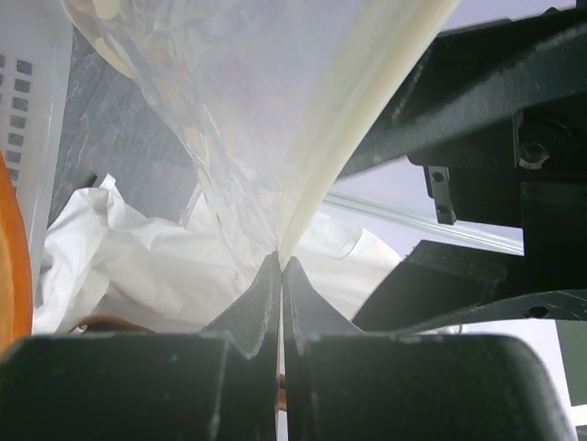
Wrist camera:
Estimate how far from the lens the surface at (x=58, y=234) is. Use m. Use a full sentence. From the viewpoint of this photo, the surface at (x=58, y=234) is 0.421 meters away.
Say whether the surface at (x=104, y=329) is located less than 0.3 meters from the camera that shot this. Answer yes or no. No
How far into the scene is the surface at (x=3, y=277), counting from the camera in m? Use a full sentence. Looking through the camera, the surface at (x=3, y=277) is about 0.204 meters away.
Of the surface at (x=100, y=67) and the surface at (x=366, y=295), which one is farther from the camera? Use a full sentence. Between the surface at (x=366, y=295) and the surface at (x=100, y=67), the object deeper in the scene is the surface at (x=366, y=295).
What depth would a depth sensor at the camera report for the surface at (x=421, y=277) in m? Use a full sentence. The range from the camera to the surface at (x=421, y=277) is 0.185 meters.
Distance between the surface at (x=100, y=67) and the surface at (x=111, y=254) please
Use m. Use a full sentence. The direct distance between the surface at (x=100, y=67) and the surface at (x=111, y=254) works out to 0.259 meters.
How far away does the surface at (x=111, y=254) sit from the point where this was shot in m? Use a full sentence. Measured from the camera, the surface at (x=111, y=254) is 0.553 meters away.
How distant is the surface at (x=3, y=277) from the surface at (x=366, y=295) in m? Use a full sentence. A straight line from the surface at (x=366, y=295) to the surface at (x=3, y=277) would be 0.404 meters long.
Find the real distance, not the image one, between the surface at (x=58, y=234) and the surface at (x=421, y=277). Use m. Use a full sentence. Taking depth into account, the surface at (x=58, y=234) and the surface at (x=421, y=277) are 0.400 meters apart.
